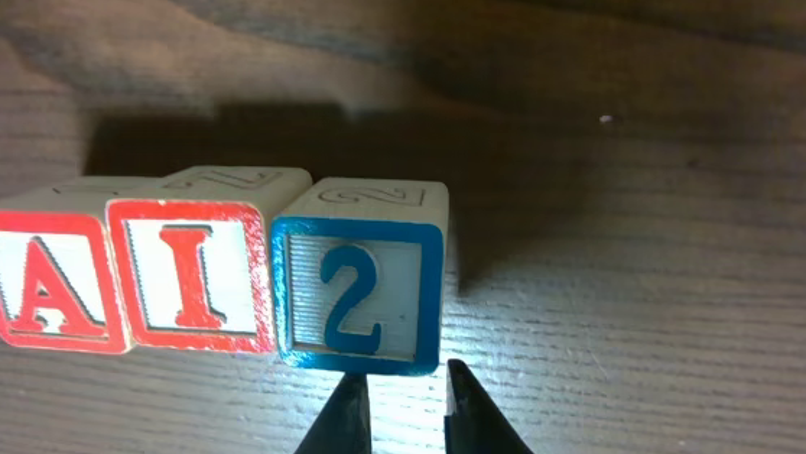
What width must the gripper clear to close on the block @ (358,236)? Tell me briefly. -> From the image, the width of the block @ (358,236) is estimated at 2.9 centimeters.
